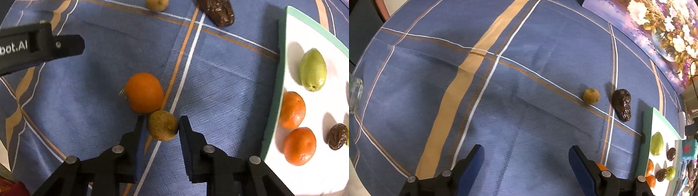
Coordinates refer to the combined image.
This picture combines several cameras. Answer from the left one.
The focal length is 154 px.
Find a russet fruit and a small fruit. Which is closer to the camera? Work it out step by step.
Russet fruit: pixel (163, 125), depth ≈ 11.6 cm
Small fruit: pixel (157, 2), depth ≈ 16.3 cm
Comparison: 11.6 < 16.3
Answer: russet fruit
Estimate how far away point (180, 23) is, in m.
0.167
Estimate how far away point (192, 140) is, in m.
0.085
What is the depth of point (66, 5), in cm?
21.2
